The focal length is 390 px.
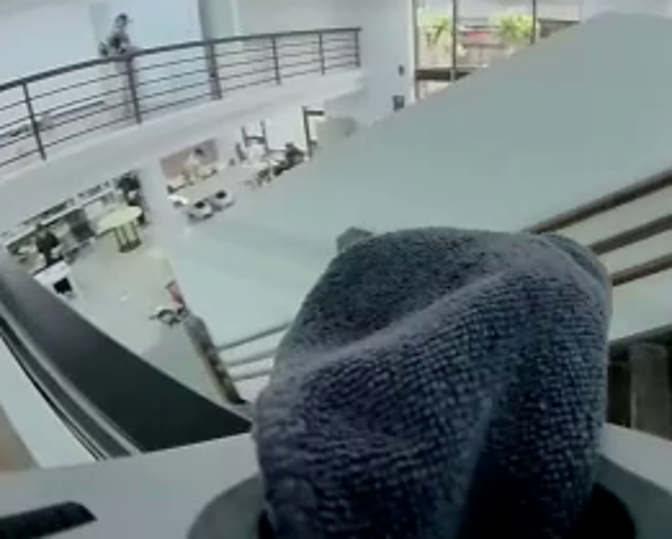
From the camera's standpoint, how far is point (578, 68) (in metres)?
1.052

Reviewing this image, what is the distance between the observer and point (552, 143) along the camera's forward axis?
124.0 cm

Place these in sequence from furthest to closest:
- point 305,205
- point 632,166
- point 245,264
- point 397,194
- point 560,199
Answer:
point 245,264, point 305,205, point 397,194, point 560,199, point 632,166

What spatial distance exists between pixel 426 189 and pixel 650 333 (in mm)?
1167

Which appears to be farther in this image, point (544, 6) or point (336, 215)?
point (544, 6)

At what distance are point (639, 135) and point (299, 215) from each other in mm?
1764

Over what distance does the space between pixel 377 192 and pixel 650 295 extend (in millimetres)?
1322

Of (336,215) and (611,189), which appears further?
(336,215)

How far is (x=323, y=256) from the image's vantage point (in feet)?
7.606

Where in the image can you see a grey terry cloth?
[428,408]

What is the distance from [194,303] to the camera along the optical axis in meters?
3.713

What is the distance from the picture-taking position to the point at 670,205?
104.3cm

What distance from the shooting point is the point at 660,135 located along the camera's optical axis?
973mm

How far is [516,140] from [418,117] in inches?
17.04

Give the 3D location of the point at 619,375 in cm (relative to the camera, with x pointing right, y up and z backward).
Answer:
(108.9, -46.4, -126.3)

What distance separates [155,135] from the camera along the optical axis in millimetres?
4857

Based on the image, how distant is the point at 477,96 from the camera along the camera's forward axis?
133.5 centimetres

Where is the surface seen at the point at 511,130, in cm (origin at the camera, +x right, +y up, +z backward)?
(64.9, 53.5, -131.7)
